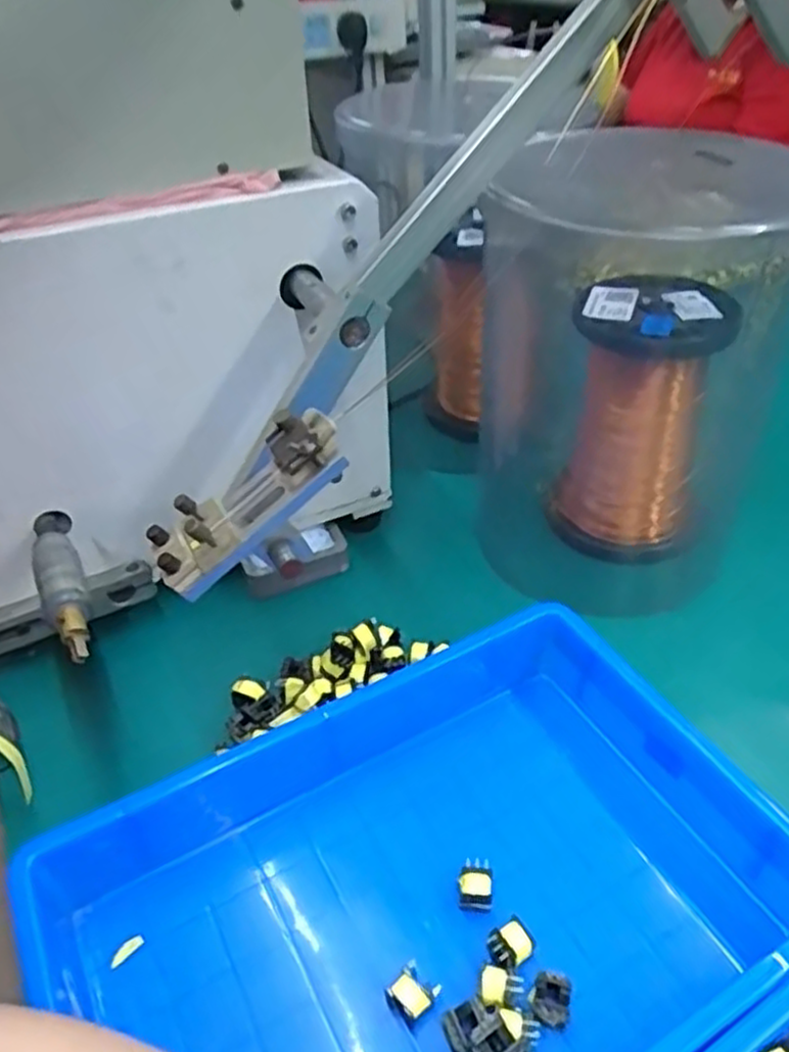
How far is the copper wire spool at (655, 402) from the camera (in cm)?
63.7
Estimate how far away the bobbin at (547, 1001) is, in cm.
38.4
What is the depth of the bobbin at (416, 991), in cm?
38.8
